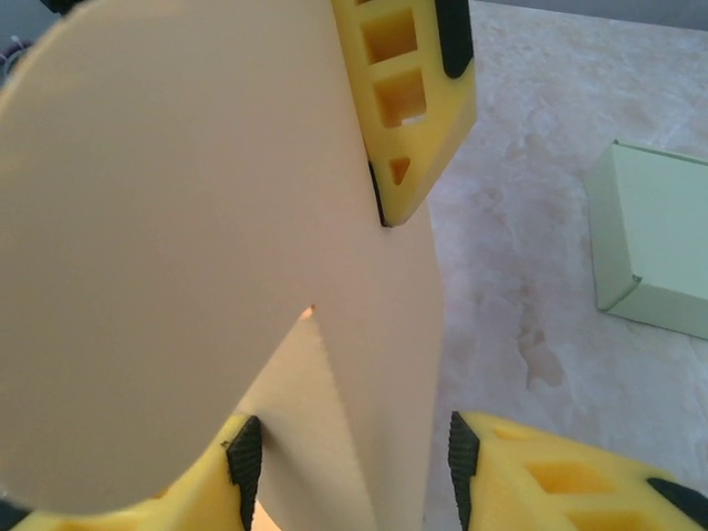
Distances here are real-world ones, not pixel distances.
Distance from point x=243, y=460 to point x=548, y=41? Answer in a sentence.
I get 0.607m.

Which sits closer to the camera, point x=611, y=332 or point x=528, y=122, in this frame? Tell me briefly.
Point x=611, y=332, it seems.

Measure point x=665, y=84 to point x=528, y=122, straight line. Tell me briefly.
Looks like 0.208m.

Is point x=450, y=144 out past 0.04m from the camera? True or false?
true

